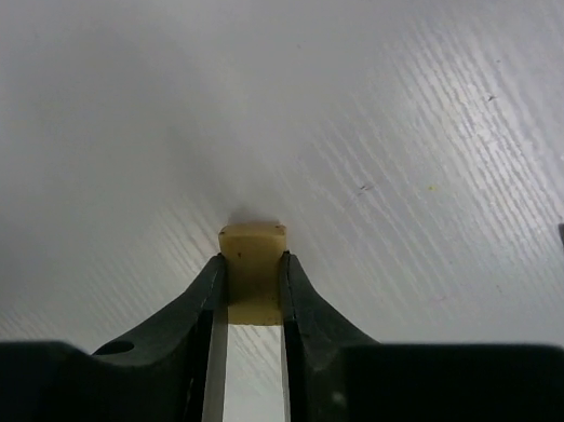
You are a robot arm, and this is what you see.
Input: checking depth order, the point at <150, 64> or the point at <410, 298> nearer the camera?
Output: The point at <150, 64>
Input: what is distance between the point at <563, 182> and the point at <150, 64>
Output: 5.6 inches
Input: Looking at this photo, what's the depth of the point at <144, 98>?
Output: 5.4 inches
